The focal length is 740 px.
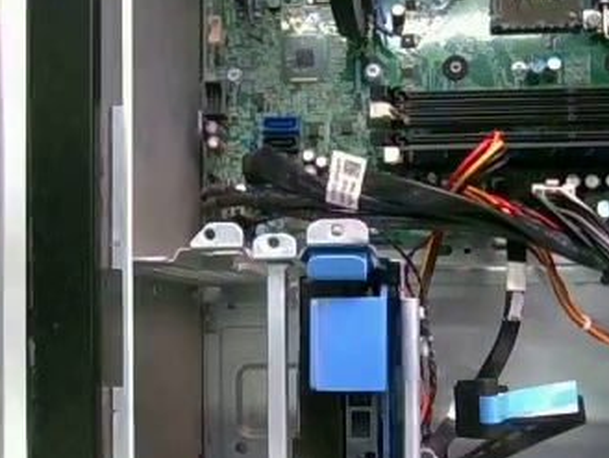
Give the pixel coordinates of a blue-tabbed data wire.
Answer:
(519, 403)

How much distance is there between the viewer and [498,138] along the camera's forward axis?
283mm

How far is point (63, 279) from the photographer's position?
198 mm

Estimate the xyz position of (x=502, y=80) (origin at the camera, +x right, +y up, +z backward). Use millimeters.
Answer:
(93, 69, -347)

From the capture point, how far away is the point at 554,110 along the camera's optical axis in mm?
335

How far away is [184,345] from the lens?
0.328 metres

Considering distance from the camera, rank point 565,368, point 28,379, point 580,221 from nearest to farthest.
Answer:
point 28,379 → point 580,221 → point 565,368

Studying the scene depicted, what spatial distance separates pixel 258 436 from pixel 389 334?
167 millimetres

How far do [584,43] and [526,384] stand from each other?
16.2 centimetres

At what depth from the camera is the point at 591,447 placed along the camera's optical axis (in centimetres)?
33.6

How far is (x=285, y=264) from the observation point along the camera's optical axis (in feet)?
0.691

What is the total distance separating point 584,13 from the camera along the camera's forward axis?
0.343 metres

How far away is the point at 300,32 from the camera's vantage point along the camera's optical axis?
362 millimetres

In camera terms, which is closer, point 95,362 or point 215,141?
point 95,362

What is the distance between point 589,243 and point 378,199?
3.27 inches

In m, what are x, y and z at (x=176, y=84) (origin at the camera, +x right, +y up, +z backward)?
(-0.054, 0.061, -0.330)

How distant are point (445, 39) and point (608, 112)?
0.082m

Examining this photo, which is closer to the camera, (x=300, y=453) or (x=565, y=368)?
(x=300, y=453)
